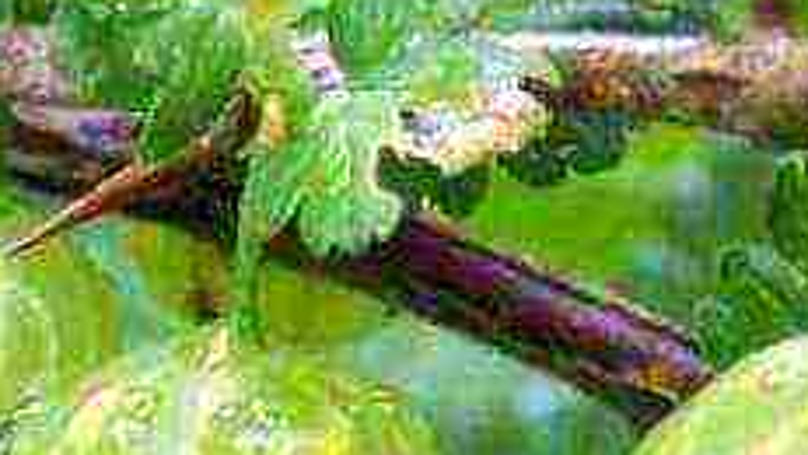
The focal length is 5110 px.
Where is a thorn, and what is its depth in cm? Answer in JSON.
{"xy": [138, 183], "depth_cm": 18.6}
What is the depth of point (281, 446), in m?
0.182
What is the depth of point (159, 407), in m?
0.184
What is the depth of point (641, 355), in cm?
20.1
